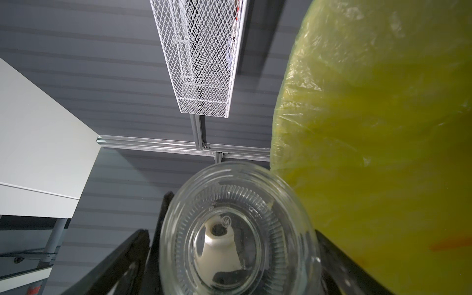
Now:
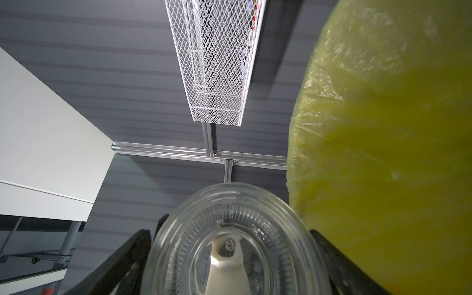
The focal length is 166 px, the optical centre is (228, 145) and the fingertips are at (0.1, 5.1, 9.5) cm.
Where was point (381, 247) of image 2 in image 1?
[352, 225]
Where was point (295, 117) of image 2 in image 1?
[278, 108]
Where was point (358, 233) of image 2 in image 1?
[333, 214]
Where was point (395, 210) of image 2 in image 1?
[365, 192]
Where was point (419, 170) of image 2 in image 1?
[387, 156]
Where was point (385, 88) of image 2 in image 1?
[358, 79]
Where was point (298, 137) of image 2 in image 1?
[280, 127]
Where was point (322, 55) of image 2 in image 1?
[302, 47]
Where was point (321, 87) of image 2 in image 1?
[302, 79]
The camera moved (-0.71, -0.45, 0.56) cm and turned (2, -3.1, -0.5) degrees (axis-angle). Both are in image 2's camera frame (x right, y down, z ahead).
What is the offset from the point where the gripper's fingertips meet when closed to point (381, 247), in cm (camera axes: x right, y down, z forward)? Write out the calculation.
Match in image 1: (352, 225)
Lens distortion: small
Corrected for the turn = (352, 225) rotated by (-2, 3.1, 0.5) degrees = (368, 237)
Disparity in x = 368 - 381 = -13 px
Pixels from centre = 368 - 228 = 140 px
Depth = (focal length × move right - pixels from centre × move ahead) / disparity = (166 × (-0.71) - 140 × 0.56) / (-13) = (-117.86 - 78.4) / (-13) = -196.26 / (-13) = 15.1 cm
Right of the camera ≈ 14.0 cm
Down from the camera ≈ 8.7 cm
From the fingertips = (right, down, depth) - fingertips = (14.0, 8.7, 15.1) - (0.1, 5.1, 9.5) = (13.9, 3.6, 5.6) cm
Between the fingers? no
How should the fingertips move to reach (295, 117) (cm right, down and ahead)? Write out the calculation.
Match in image 1: (278, 108)
Lens distortion: small
Corrected for the turn = (278, 108) rotated by (-2, 3.1, 0.5) degrees = (288, 114)
Disparity in x = 288 - 295 = -7 px, too small to triangulate
Estimated depth ≈ 21.1 cm
Right of the camera ≈ 8.5 cm
Down from the camera ≈ -3.3 cm
From the fingertips = (right, down, depth) - fingertips = (8.5, -3.3, 21.1) - (0.1, 5.1, 9.5) = (8.4, -8.4, 11.6) cm
Between the fingers? no
